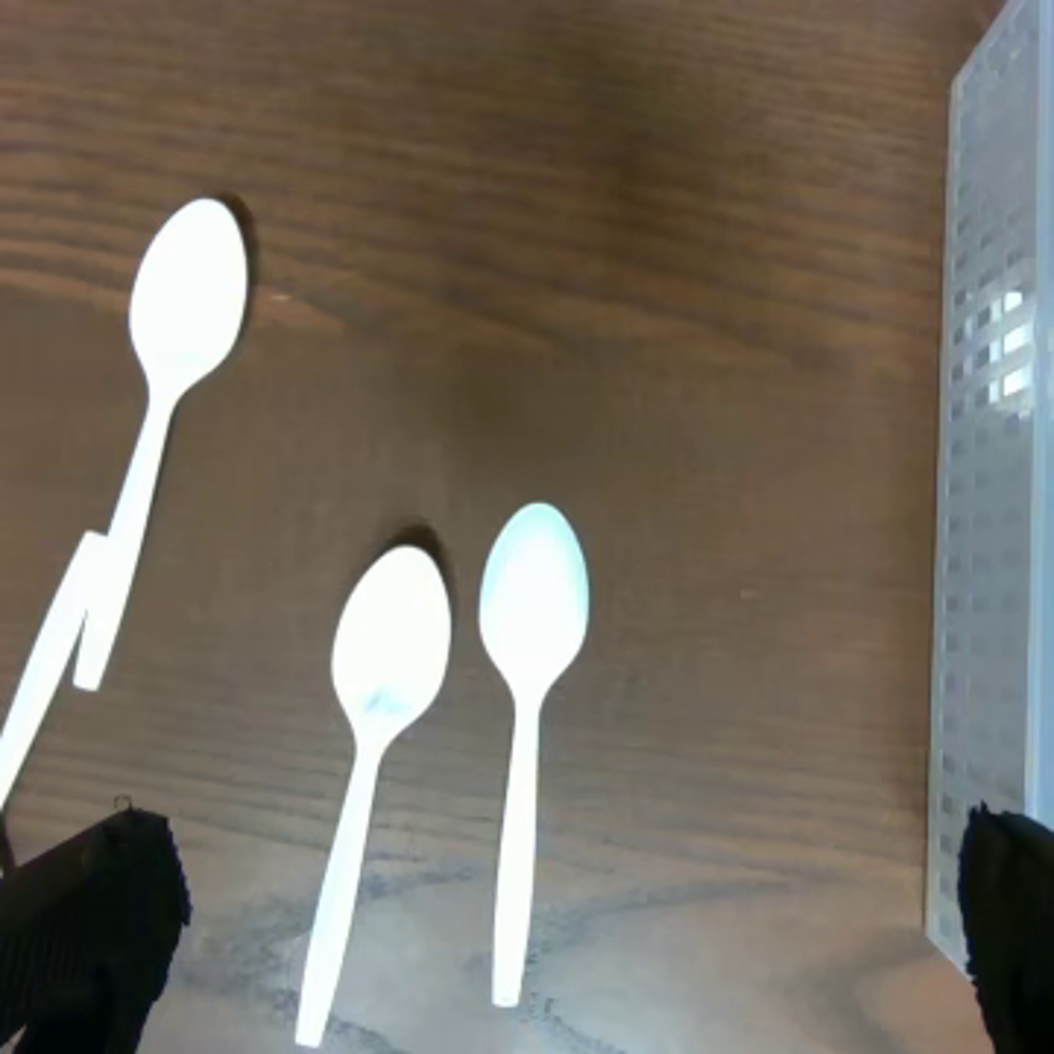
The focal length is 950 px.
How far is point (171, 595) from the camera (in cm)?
32.3
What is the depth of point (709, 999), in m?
0.325
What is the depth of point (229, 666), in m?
0.322
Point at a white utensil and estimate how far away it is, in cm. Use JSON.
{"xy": [191, 273], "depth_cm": 32.3}
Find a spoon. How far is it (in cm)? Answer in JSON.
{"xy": [393, 625], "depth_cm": 31.7}
